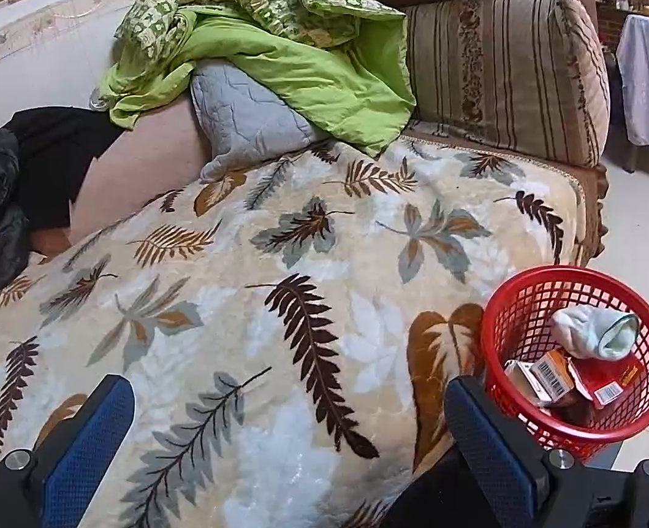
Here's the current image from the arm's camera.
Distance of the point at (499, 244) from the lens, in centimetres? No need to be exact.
43
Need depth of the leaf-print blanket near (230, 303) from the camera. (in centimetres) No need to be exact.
42
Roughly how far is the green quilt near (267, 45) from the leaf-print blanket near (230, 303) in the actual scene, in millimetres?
626
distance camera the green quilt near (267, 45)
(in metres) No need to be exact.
0.74
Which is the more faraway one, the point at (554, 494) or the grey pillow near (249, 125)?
grey pillow near (249, 125)
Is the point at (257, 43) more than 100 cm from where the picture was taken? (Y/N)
N
